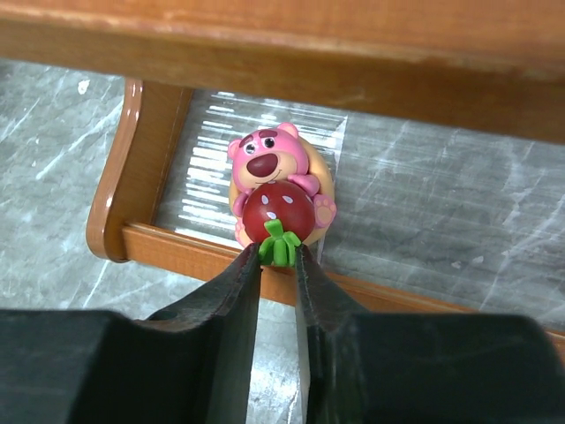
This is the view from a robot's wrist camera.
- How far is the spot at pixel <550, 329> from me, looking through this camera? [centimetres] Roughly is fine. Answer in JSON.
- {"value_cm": 16}
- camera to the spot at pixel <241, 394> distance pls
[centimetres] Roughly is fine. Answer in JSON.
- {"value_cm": 10}
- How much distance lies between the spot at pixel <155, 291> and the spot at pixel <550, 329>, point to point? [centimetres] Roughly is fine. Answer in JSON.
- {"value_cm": 20}
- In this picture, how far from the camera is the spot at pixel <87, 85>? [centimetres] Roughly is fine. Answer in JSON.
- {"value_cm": 23}
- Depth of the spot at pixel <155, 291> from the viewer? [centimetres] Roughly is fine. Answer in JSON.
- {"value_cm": 20}
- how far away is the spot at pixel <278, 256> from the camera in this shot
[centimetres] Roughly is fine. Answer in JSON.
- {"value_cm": 13}
